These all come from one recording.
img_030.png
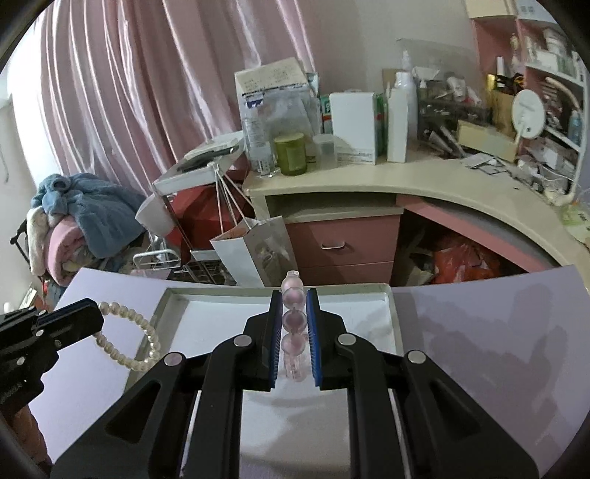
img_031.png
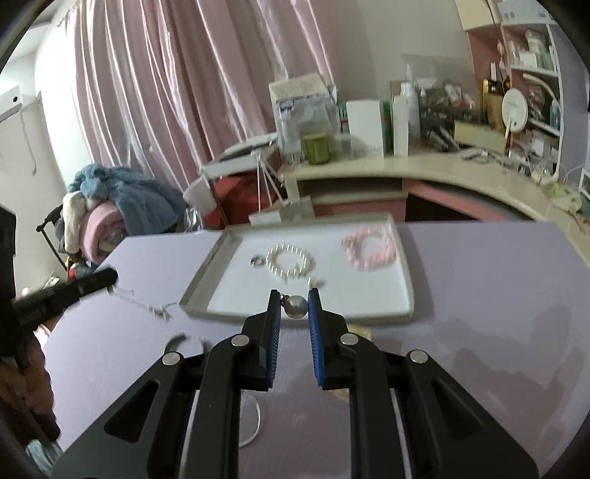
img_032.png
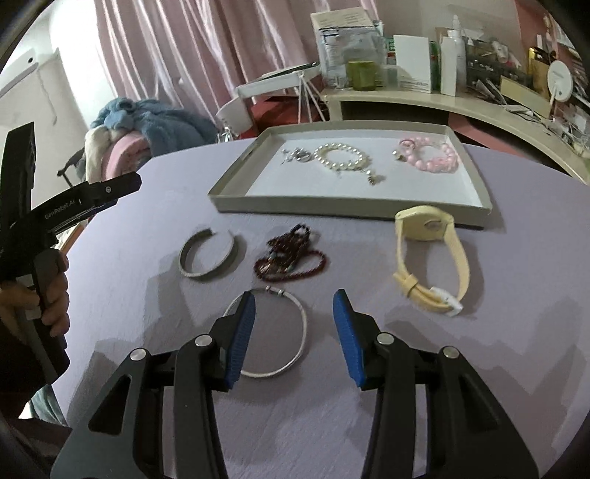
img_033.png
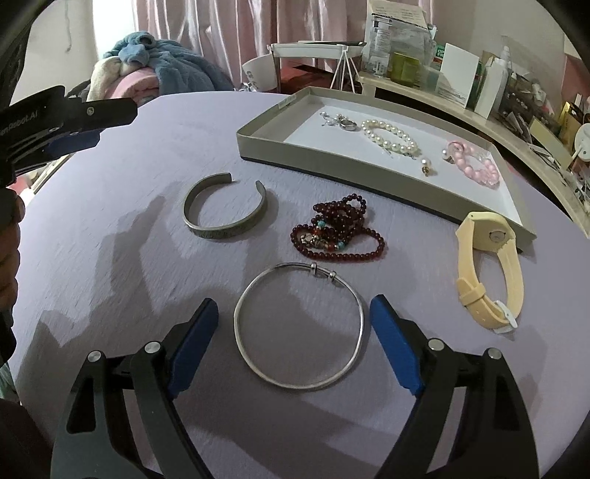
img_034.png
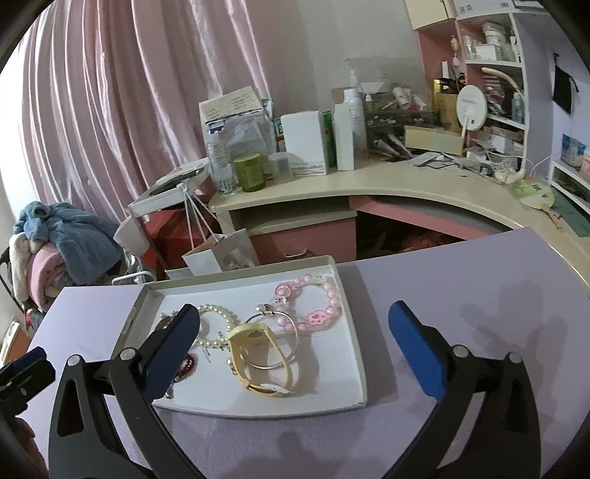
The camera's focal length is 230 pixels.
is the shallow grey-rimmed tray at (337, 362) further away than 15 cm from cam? yes
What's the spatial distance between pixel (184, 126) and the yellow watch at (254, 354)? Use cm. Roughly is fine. about 87 cm
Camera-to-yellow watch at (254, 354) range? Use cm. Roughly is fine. about 22 cm
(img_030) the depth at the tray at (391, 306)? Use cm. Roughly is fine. about 22 cm
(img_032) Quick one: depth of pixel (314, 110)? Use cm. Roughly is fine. about 59 cm
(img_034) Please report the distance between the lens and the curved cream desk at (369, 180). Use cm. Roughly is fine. about 57 cm
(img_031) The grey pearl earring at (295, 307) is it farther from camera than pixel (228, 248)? no
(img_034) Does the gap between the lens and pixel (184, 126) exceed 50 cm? yes
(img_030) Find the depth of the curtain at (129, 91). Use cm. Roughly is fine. about 59 cm
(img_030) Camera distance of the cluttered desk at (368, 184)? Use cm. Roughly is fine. about 48 cm
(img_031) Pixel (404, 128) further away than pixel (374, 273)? yes
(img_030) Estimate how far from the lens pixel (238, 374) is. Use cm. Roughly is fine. about 6 cm
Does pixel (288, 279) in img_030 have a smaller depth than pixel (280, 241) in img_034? yes
